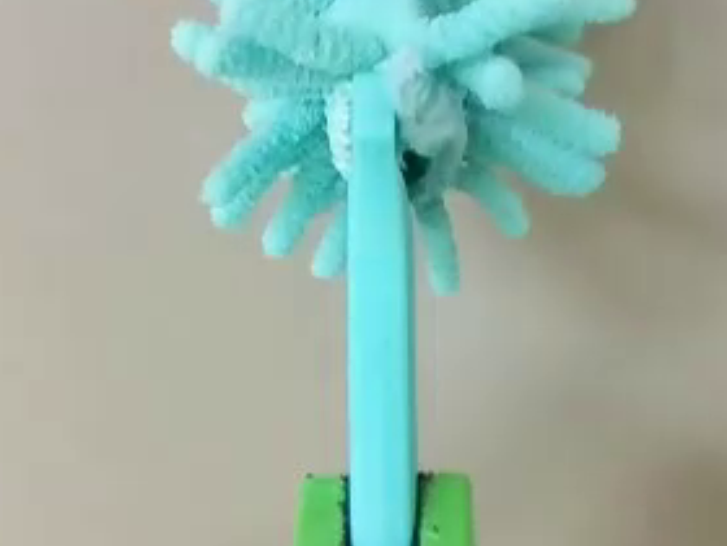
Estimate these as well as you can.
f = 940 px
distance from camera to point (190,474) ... 0.338 metres
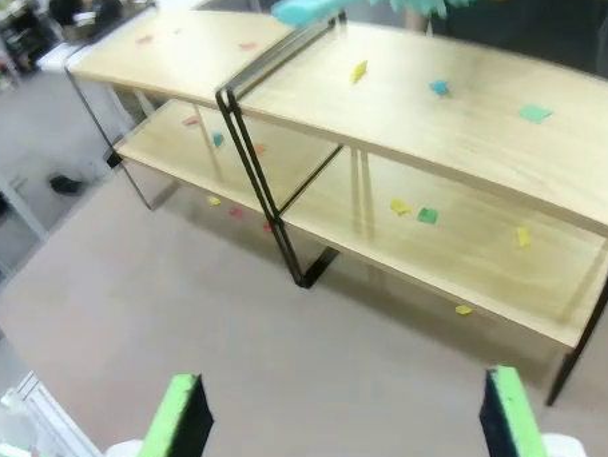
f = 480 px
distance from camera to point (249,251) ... 0.822 metres
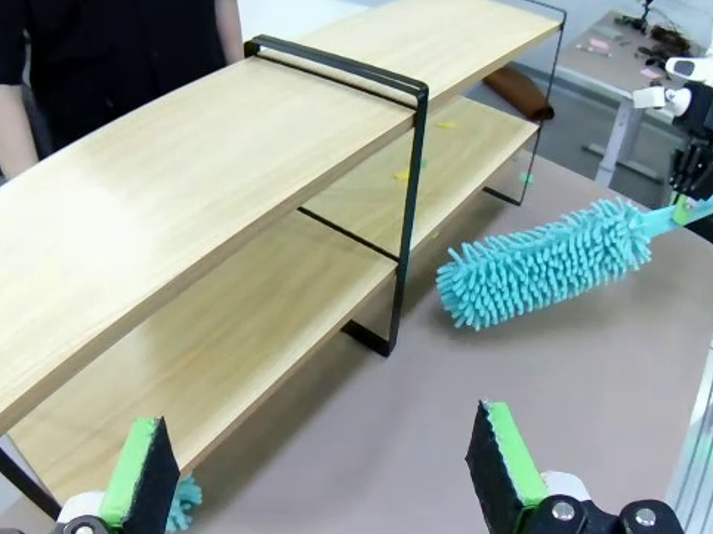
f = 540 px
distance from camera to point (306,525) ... 0.514 metres
